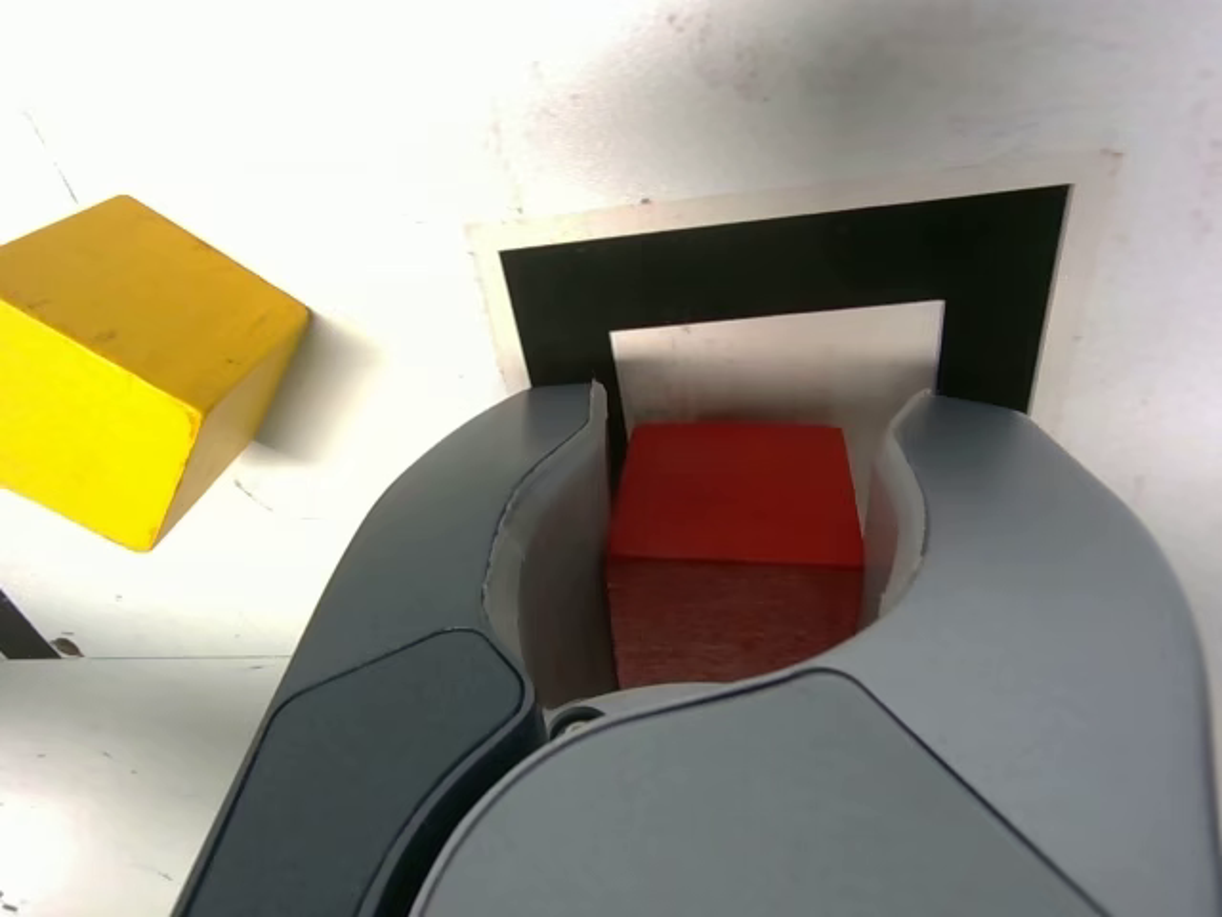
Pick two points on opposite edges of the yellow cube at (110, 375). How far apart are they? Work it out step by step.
Actual size ≈ 5.5 cm
Edge pixels: (48, 504), (181, 229)
Size in pixels = √((181 − 48)² + (504 − 229)²) = 305 px
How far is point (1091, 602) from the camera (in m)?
0.068
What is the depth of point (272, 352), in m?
0.137
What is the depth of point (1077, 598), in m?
0.068
